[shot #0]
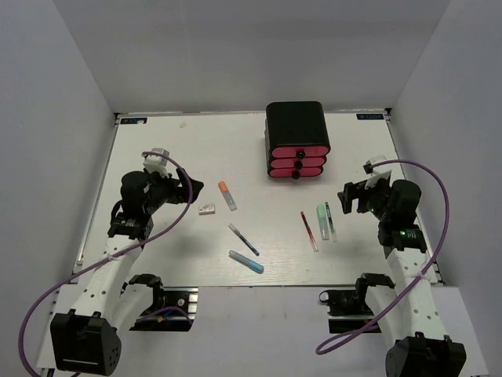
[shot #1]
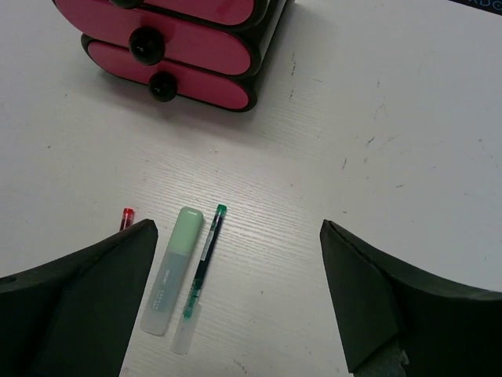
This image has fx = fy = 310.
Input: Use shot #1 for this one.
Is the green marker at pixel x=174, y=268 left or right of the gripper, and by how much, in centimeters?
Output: left 6.8
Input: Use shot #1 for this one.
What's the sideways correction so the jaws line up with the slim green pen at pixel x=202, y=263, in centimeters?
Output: left 4.1
